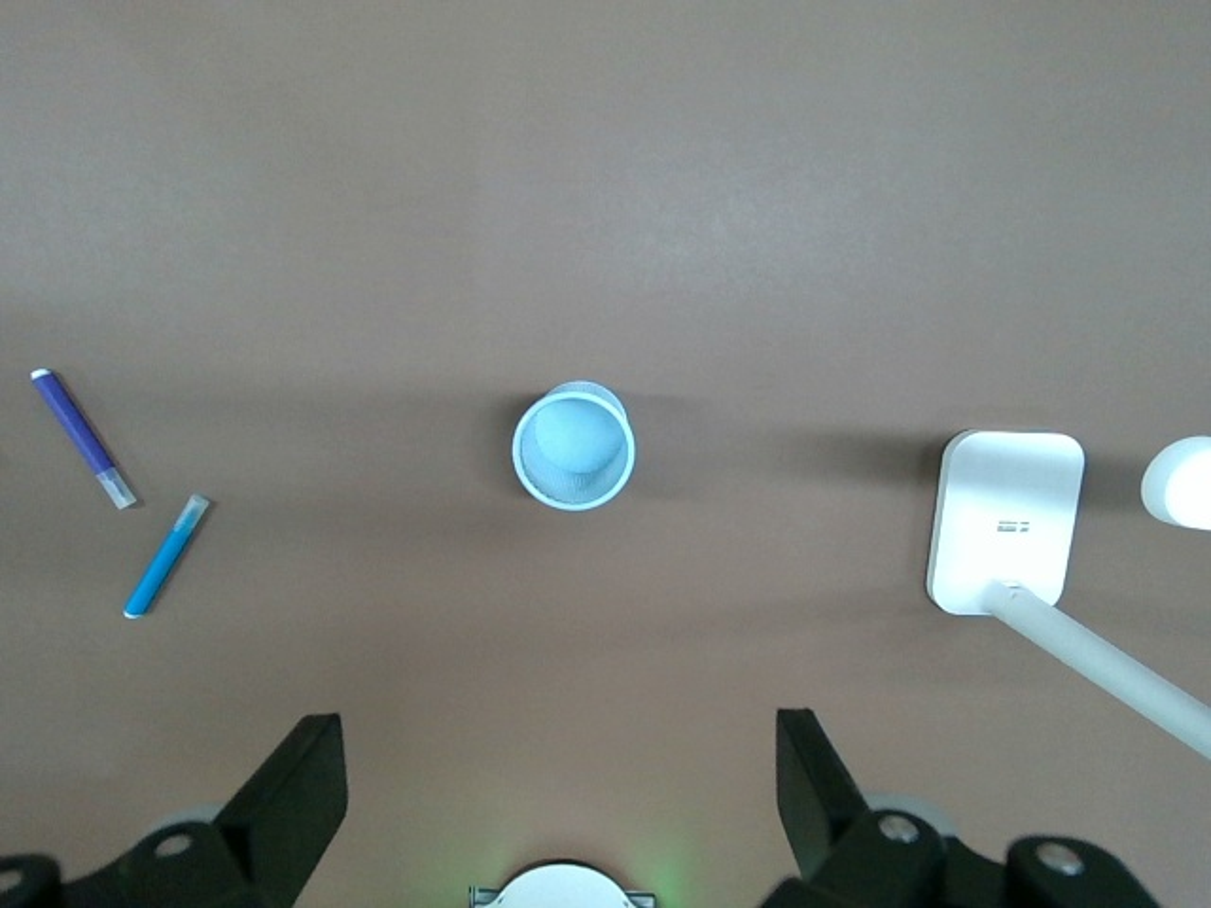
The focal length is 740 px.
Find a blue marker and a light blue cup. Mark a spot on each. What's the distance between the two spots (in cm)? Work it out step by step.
Blue marker: at (48, 383), depth ≈ 61.1 cm
Light blue cup: at (574, 439), depth ≈ 62.6 cm
Difference in the image plane ≈ 44.5 cm
Depth difference = 62.6 - 61.1 = 1.5 cm
Straight-line distance = sqrt(difference in the image plane^2 + depth difference^2) = sqrt(44.5^2 + 1.5^2) = 44.5 cm
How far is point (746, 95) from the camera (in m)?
0.574
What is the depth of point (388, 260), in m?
0.601
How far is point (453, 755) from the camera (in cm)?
70.3
